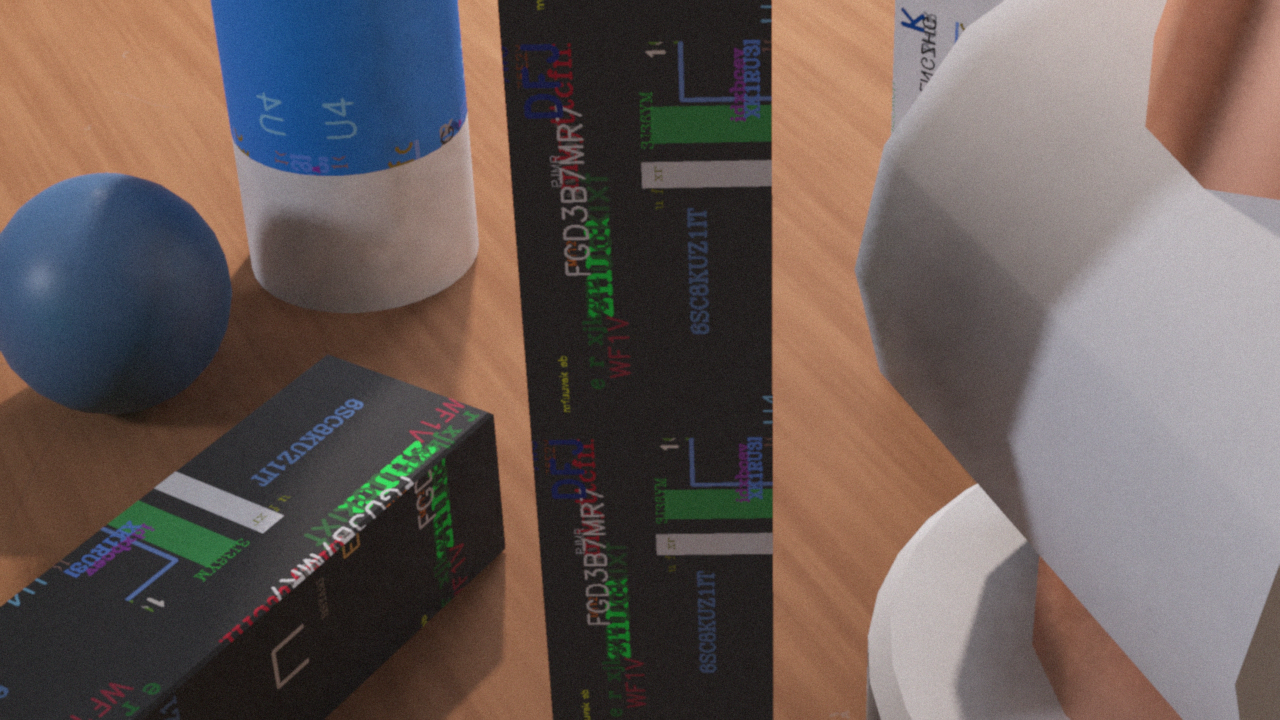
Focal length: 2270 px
Estimate how far from the lens the ball at (x=111, y=293) is. No need to be exact. Answer in a sentence.

The ball at (x=111, y=293) sits about 0.51 m away.

The surface at (x=1063, y=692) or the surface at (x=59, y=309), farther from camera? Answer in a sentence.

The surface at (x=59, y=309) is deeper.

Kindly provide the distance between the ball at (x=111, y=293) and the surface at (x=739, y=172). No need to be exact. Tell me briefly.

Roughly 0.22 m in a straight line.

Find the distance between the surface at (x=782, y=633) and the camera. No need to be exact. Tell me briefly.

Looks like 0.47 m.

how far away is the surface at (x=73, y=346) from the camera in this shot
No need to be exact. Answer in a sentence.

That's 0.51 m.

